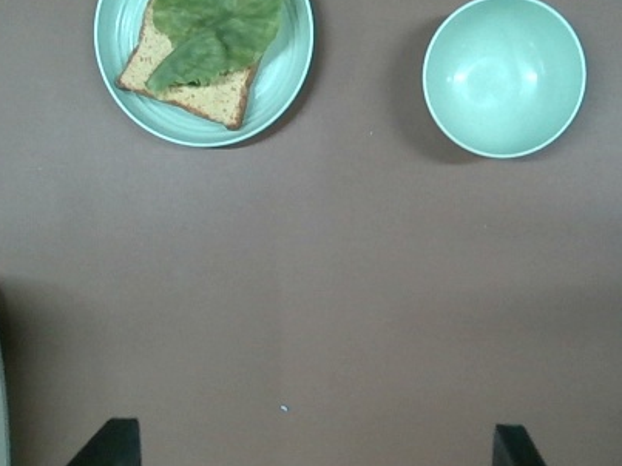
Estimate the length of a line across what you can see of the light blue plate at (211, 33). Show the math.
Actual span ≈ 19.9 cm
Opposite edges: (94, 33), (314, 33)
Apparent span = 314 − 94 = 220 px
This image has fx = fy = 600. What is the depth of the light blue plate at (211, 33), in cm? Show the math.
Distance from the camera = focal length × actual span / apparent span = 600 × 19.9 / 220 = 54.3 cm
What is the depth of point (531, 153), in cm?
55.3
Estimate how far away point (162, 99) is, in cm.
53.7
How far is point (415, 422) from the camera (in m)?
0.577
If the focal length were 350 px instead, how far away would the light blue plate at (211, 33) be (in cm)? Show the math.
Distance from the camera = focal length × actual span / apparent span = 350 × 19.9 / 220 = 31.7 cm
